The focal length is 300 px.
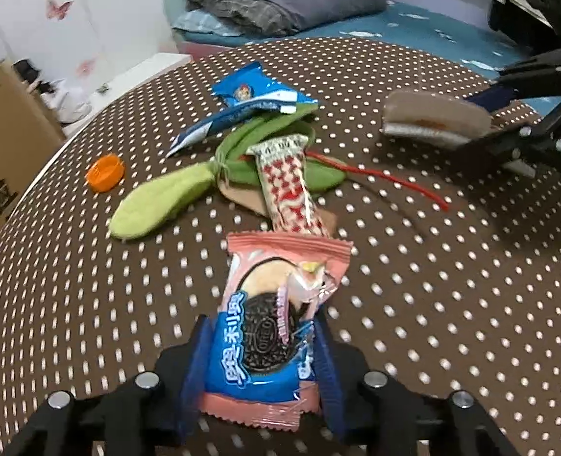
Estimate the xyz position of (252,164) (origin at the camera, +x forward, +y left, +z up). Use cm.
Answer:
(16.6, 1.5, 3.5)

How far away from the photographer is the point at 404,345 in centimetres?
11.8

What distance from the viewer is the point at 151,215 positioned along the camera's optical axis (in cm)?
16.4

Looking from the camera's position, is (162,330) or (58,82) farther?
(58,82)

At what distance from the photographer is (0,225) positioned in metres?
0.557

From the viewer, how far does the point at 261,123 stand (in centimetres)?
18.0

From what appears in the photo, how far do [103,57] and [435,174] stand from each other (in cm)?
154.7

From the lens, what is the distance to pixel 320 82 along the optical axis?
0.251 meters

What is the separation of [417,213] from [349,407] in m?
0.122

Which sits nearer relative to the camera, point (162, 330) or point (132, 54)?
point (162, 330)

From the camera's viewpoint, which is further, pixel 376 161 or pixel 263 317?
pixel 376 161

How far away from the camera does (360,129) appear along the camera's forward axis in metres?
0.206

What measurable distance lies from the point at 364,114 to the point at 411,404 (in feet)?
0.678

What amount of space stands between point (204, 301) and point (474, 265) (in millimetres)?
142

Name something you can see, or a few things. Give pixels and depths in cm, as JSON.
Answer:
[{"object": "long red-and-white checkered wrapper", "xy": [287, 186], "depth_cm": 15.2}, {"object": "thin red strip", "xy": [400, 181], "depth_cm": 17.1}, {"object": "pink-and-blue plastic cookie wrapper", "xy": [276, 306], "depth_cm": 11.4}, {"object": "orange round cap", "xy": [105, 171], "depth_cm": 19.9}, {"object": "blue snack packet", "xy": [251, 103], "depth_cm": 17.8}]

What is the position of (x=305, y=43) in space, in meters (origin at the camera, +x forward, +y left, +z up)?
(0.318, -0.035, 0.225)

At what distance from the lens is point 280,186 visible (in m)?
0.153

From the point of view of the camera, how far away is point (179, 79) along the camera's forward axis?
29.8 cm
